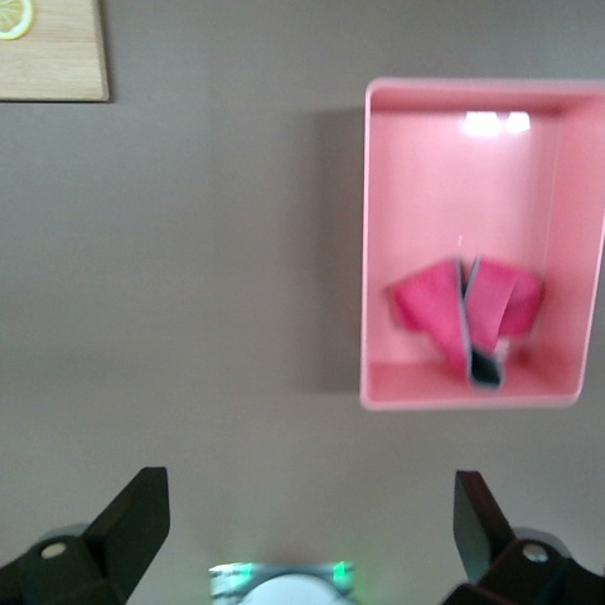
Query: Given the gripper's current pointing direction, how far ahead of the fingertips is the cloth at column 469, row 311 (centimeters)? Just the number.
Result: 39.3
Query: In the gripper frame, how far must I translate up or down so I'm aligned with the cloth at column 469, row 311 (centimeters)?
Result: up 0.6
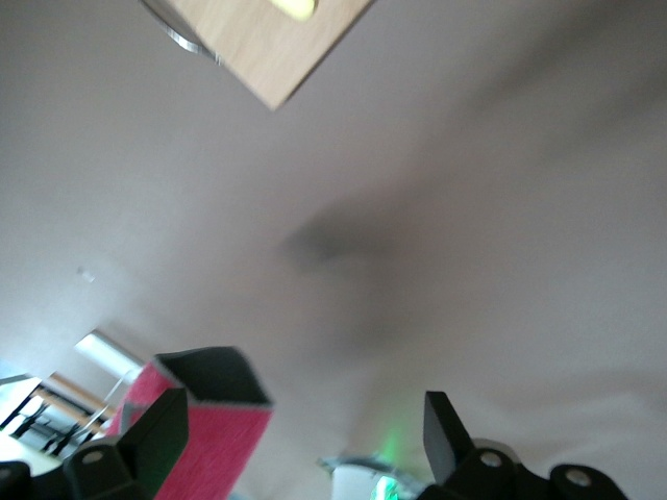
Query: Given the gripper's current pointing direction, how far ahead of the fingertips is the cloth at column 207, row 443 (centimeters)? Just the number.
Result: 5.1
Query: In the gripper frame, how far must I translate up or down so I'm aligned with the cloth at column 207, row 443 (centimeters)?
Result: down 5.1
